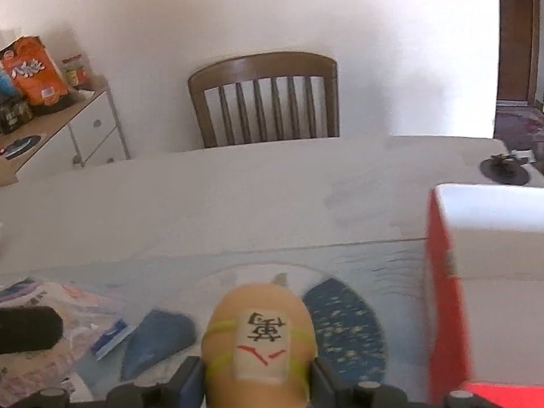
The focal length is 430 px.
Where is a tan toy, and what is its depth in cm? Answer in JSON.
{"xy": [260, 336], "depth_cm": 13.2}
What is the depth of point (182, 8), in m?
1.097
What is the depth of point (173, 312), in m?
0.433
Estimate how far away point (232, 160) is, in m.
0.684
